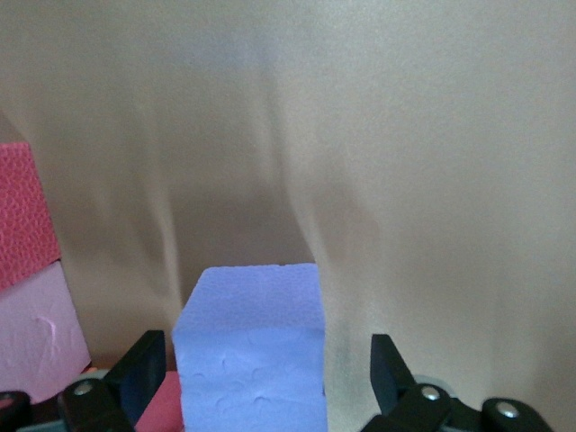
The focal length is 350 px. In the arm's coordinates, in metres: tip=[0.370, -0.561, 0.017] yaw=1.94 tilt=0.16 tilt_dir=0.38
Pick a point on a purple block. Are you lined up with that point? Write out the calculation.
Purple block: pixel (248, 332)
Where the gripper would land: (268, 351)
Gap right in the picture ≈ -0.004 m
Gap up in the picture ≈ 0.032 m
Picture right, in the arm's axes = (cos(yaw), sin(yaw)) = (cos(1.94), sin(1.94)) = (-0.361, 0.933)
Picture up, in the arm's axes = (-sin(yaw), cos(yaw)) = (-0.933, -0.361)
Move = gap right × picture right + gap up × picture up = -0.004 × (-0.361, 0.933) + 0.032 × (-0.933, -0.361) = (-0.028, -0.015) m
Target = tip + move = (0.370, -0.561) + (-0.028, -0.015) = (0.342, -0.576) m
Distance to move = √((-0.028)² + (-0.015)²) = 0.032 m
Lined up (within 0.02 m)? 0.032 ≥ 0.02, so no
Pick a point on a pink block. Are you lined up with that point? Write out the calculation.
Pink block: pixel (29, 245)
Where the gripper would land: (268, 351)
Gap right in the picture ≈ -0.109 m
Gap up in the picture ≈ 0.052 m
Picture right, in the arm's axes = (cos(yaw), sin(yaw)) = (cos(1.94), sin(1.94)) = (-0.361, 0.933)
Picture up, in the arm's axes = (-sin(yaw), cos(yaw)) = (-0.933, -0.361)
Move = gap right × picture right + gap up × picture up = -0.109 × (-0.361, 0.933) + 0.052 × (-0.933, -0.361) = (-0.009, -0.120) m
Target = tip + move = (0.370, -0.561) + (-0.009, -0.120) = (0.361, -0.681) m
Distance to move = √((-0.009)² + (-0.120)²) = 0.120 m
Lined up (within 0.02 m)? 0.120 ≥ 0.02, so no
